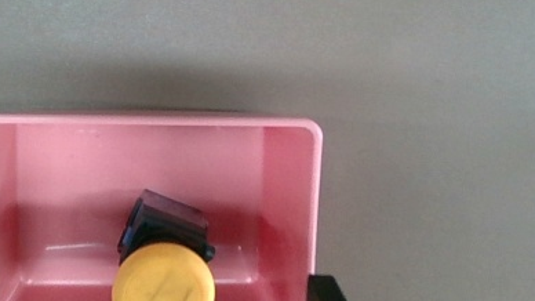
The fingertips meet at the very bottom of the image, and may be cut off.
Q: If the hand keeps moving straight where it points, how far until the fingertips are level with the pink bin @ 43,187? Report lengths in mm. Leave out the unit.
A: 113
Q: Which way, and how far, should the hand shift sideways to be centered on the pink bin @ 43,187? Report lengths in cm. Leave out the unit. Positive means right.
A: -6.4
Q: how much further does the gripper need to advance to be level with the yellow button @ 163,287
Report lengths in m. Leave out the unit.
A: 0.035
